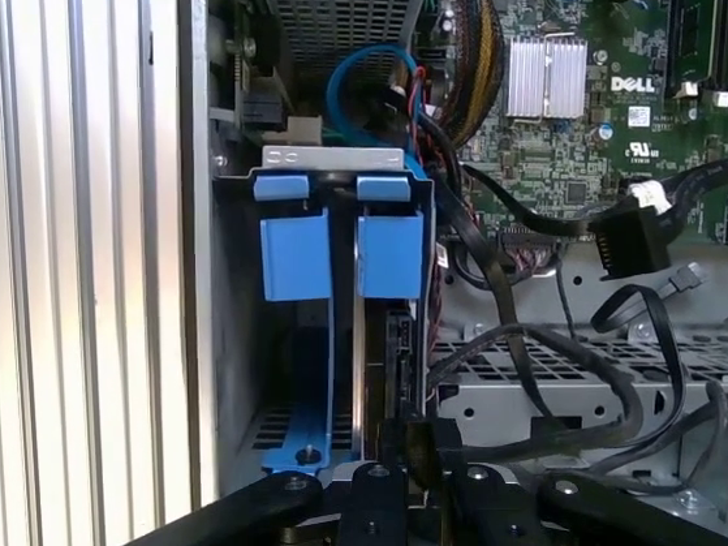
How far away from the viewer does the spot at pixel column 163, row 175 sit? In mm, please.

Maybe 312 millimeters.

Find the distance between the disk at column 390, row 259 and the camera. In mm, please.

164 millimeters, roughly.

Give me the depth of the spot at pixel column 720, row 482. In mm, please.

It's 203 millimeters away.

